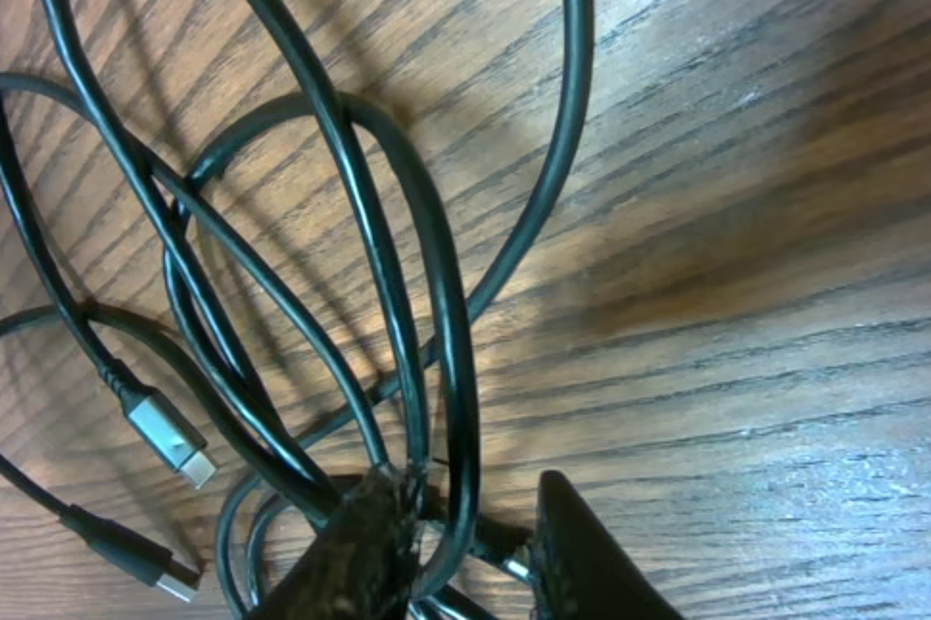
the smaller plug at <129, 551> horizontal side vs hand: Left.
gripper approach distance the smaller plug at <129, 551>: 3 inches.
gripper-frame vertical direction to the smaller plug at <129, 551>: Down.
